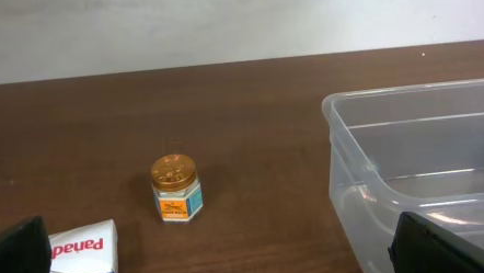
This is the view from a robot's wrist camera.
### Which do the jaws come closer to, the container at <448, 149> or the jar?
The jar.

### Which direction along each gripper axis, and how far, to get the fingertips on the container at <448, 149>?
Right: 0.206 m; down: 0.105 m; forward: 0.204 m.

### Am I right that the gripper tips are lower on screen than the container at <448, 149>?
Yes.

